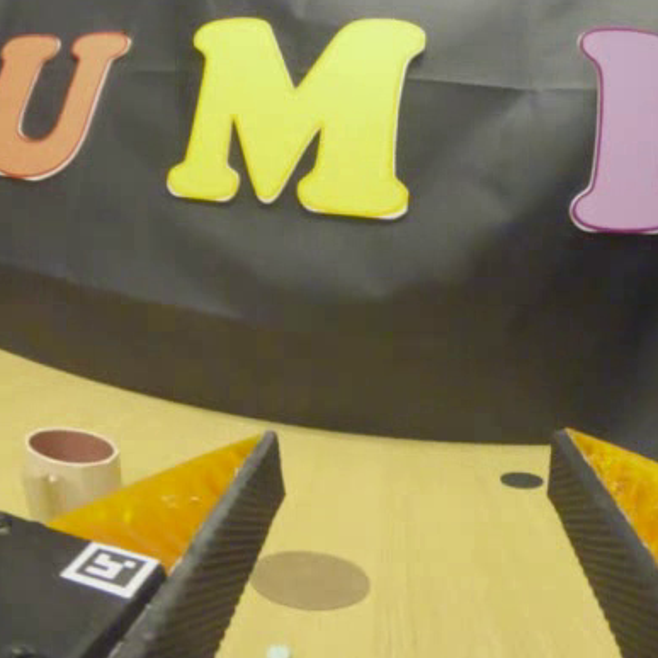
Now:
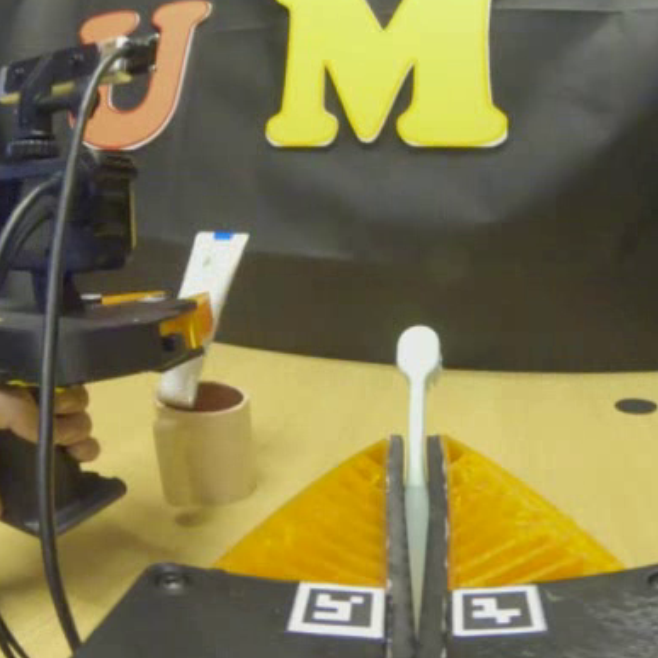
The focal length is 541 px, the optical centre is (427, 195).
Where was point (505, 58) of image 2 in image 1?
[413, 130]
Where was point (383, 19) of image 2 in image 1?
[296, 78]
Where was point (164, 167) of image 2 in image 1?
[64, 203]
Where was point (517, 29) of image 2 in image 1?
[428, 101]
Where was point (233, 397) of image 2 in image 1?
[104, 449]
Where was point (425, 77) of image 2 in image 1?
[331, 142]
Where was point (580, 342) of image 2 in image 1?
[466, 414]
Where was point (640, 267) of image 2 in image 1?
[530, 345]
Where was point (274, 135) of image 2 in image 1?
[175, 184]
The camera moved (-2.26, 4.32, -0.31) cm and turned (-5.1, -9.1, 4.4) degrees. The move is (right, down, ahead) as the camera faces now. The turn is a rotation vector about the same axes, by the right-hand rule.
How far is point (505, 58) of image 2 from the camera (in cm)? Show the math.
In image 1: (413, 130)
Lens distortion: too large to triangulate
Estimated depth ≈ 71.8 cm
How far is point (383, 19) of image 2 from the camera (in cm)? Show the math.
In image 1: (296, 78)
Lens distortion: too large to triangulate
Estimated depth ≈ 77.1 cm
